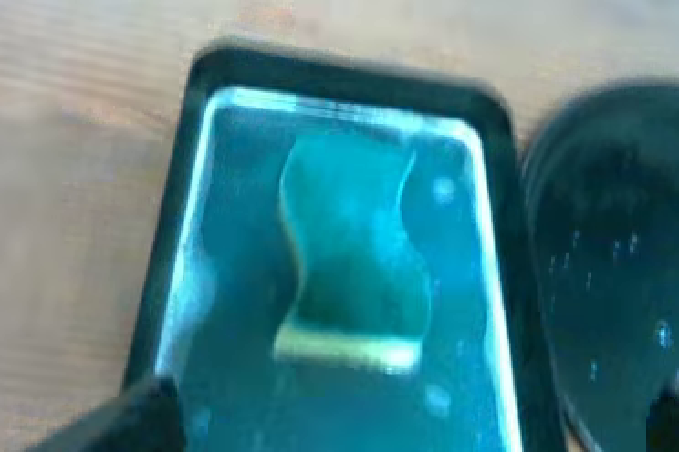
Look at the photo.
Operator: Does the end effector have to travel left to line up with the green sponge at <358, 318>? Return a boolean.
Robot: true
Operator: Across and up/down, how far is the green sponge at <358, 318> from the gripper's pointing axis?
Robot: 27 mm left, 101 mm down
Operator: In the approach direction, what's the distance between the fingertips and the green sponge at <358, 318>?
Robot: 158 mm
